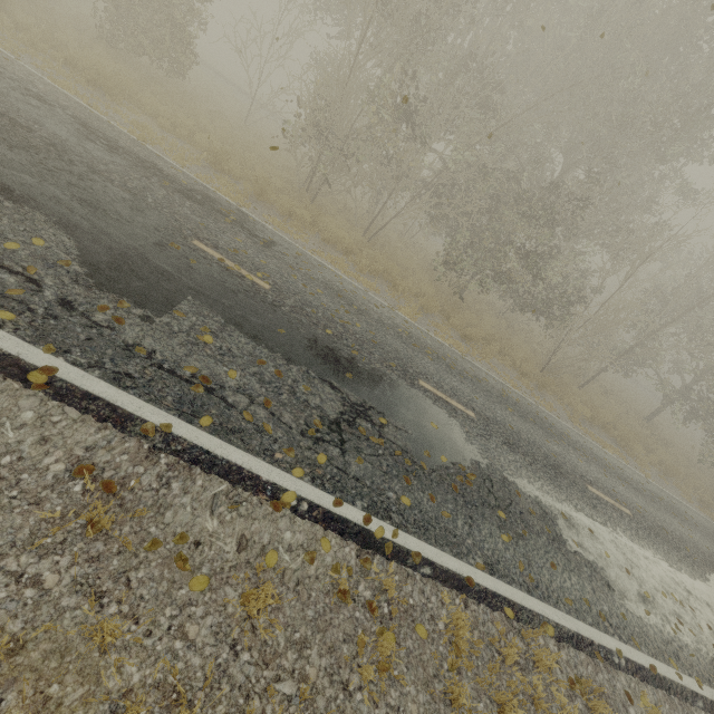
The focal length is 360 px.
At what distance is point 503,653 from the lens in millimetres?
3906

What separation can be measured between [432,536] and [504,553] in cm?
133

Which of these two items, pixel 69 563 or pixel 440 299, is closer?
pixel 69 563

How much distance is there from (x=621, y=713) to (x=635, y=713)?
0.27 metres

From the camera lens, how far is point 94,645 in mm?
2252

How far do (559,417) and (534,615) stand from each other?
9302 millimetres

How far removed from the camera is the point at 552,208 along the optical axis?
42.0ft

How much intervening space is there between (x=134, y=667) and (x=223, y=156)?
1323cm

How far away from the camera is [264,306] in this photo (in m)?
6.04

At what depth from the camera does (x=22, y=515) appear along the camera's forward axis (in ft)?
8.25

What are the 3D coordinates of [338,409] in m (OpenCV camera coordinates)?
(-0.26, 0.76, 5.13)

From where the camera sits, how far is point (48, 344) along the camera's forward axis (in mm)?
3383

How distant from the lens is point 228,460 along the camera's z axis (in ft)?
11.8

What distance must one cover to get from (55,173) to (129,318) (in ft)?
10.7

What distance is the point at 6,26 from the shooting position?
970 centimetres

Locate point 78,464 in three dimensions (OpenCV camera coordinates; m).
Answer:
(-2.29, 0.88, 2.93)

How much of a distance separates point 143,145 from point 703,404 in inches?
1002

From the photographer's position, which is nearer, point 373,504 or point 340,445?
point 373,504

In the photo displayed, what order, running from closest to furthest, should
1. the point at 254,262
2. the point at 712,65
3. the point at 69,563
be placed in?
the point at 69,563
the point at 254,262
the point at 712,65

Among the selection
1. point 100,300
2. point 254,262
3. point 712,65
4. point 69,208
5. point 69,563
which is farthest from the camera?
point 712,65

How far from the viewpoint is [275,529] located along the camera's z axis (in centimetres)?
347

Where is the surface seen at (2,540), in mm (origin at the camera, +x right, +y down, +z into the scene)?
(-2347, 1216, 2365)

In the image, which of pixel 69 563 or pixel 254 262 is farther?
pixel 254 262
